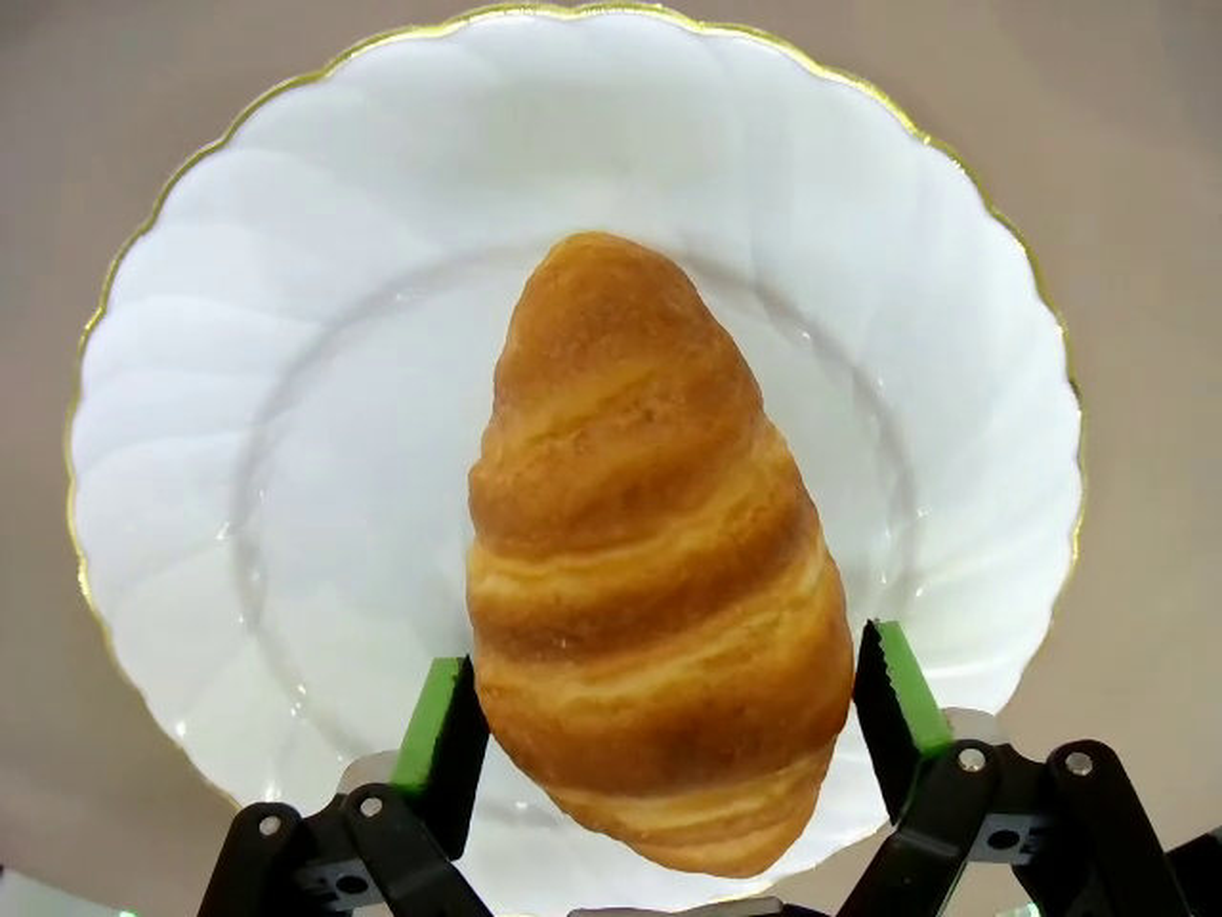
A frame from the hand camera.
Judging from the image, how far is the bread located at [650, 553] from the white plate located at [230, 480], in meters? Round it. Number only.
0.08
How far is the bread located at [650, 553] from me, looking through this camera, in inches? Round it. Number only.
4
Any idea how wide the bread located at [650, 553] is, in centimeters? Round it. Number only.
6
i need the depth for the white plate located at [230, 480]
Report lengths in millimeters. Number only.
121
